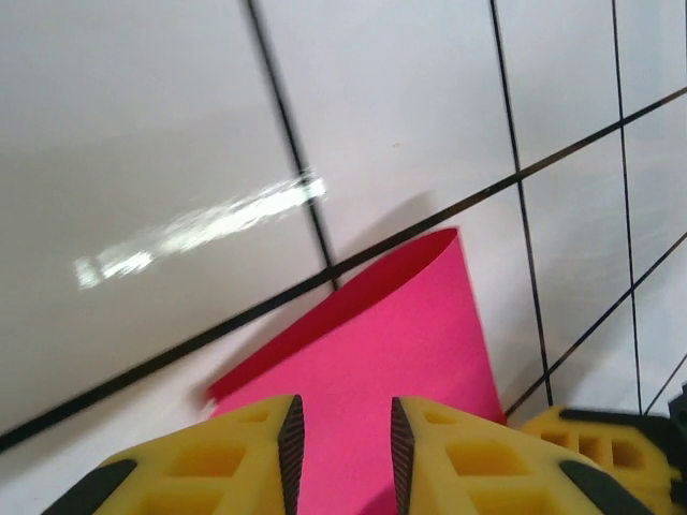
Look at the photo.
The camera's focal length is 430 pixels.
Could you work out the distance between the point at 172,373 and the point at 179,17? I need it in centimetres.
~8.3 centimetres

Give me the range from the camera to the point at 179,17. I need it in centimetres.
Roughly 9.6 centimetres.

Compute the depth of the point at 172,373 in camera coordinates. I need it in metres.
The point at 172,373 sits about 0.103 metres away.

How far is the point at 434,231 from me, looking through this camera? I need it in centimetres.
The point at 434,231 sits about 15.2 centimetres away.

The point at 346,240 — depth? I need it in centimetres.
I'd say 12.9 centimetres.

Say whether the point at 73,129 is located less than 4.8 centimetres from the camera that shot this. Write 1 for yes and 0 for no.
0

